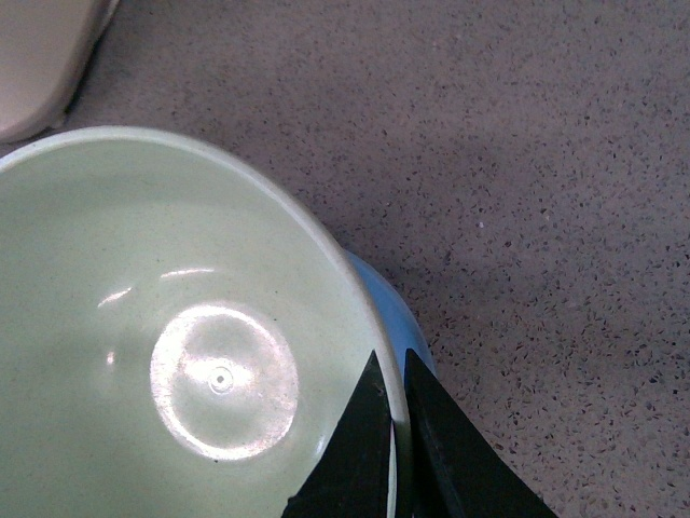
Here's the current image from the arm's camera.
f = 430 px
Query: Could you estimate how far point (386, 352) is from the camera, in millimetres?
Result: Around 82 millimetres.
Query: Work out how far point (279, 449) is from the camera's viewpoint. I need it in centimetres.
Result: I'd estimate 13.6 centimetres.
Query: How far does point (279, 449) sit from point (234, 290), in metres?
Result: roughly 0.052 metres
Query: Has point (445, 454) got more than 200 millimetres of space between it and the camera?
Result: nope
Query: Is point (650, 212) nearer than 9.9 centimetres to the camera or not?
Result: nope
